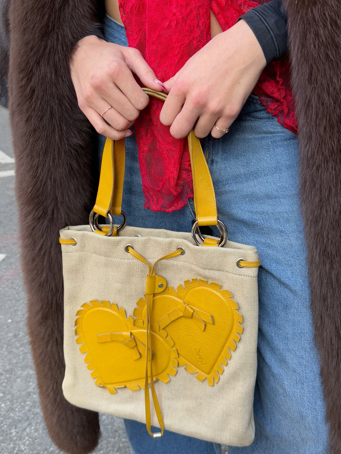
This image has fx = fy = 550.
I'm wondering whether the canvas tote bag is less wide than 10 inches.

yes

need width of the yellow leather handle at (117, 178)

4.5 inches

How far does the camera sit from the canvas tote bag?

22.1 inches

